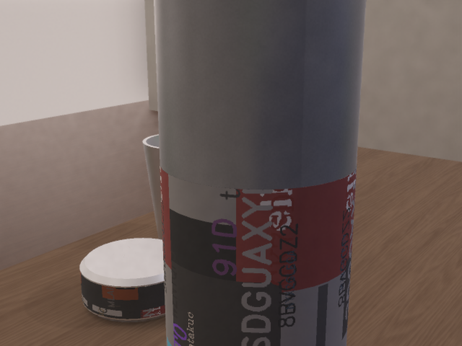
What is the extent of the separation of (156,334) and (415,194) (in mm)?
424

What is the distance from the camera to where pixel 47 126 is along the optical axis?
16.510 feet

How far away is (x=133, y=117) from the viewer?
5419mm

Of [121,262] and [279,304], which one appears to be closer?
[279,304]

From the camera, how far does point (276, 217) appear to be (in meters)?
0.224

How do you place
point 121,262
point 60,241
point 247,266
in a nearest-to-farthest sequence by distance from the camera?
point 247,266, point 121,262, point 60,241

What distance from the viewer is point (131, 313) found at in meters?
0.419

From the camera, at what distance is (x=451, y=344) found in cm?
39.6

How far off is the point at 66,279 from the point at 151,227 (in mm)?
134

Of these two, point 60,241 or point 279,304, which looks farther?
point 60,241

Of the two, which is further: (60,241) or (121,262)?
(60,241)

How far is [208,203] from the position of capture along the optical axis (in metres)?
0.228

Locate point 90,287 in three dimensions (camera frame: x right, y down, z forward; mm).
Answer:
(-103, 84, 425)

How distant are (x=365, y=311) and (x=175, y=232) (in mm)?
246

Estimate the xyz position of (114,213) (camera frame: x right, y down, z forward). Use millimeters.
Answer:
(-581, 200, 2896)

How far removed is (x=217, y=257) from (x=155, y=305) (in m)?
0.206

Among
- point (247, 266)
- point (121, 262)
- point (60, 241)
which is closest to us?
point (247, 266)

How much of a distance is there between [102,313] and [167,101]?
24.2 cm

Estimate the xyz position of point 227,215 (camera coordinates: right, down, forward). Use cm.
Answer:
(-0.2, 1.7, 22.6)

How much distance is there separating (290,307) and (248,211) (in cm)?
4.5

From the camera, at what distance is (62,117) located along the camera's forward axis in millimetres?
5466

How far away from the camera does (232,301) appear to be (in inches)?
9.27

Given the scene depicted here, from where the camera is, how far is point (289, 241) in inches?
8.98
